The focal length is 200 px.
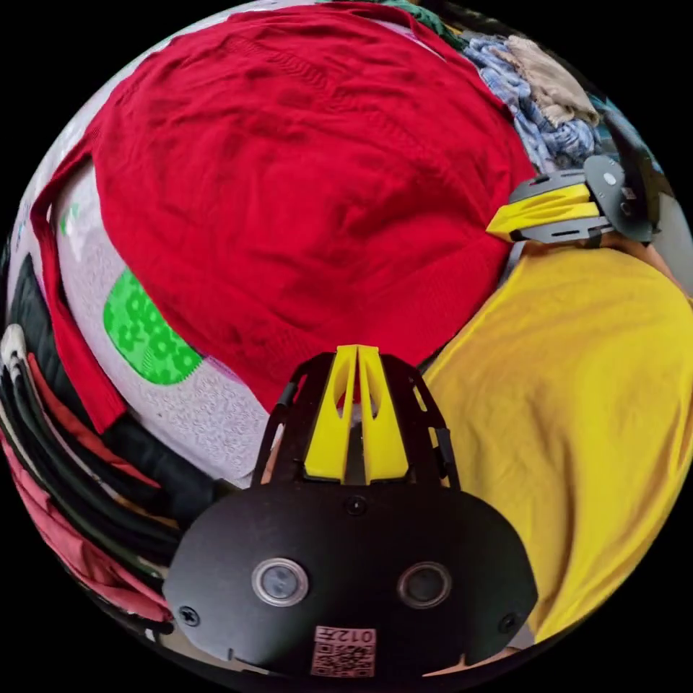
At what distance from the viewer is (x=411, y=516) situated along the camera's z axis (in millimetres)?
43

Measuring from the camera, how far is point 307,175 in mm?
156

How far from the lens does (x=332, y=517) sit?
44 mm
